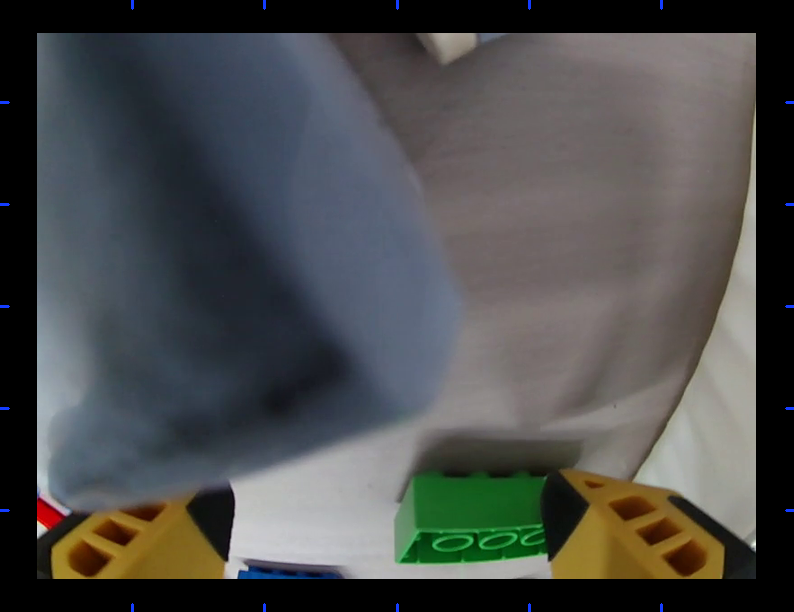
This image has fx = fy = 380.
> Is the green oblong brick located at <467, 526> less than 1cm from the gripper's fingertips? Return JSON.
{"estimate": false}
